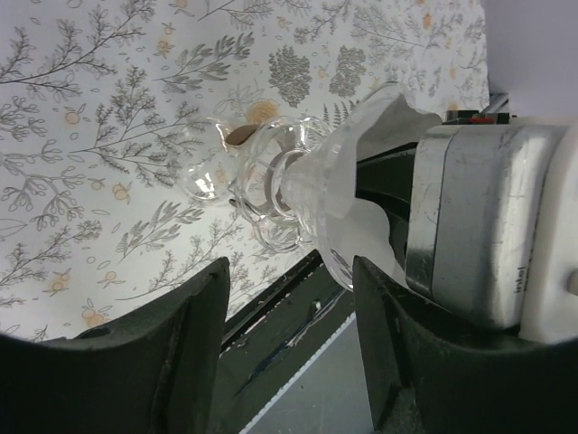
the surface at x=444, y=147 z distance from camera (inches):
3.0
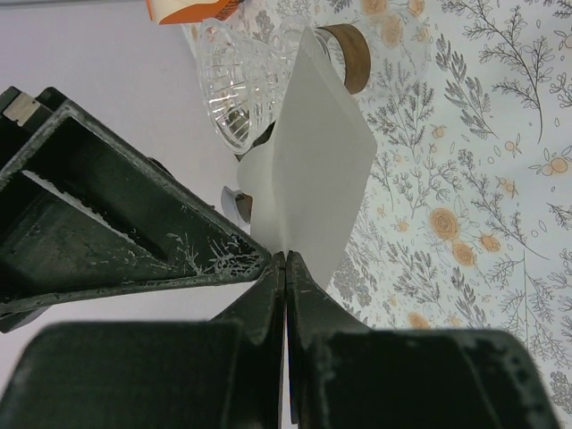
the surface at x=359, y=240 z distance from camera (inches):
22.1
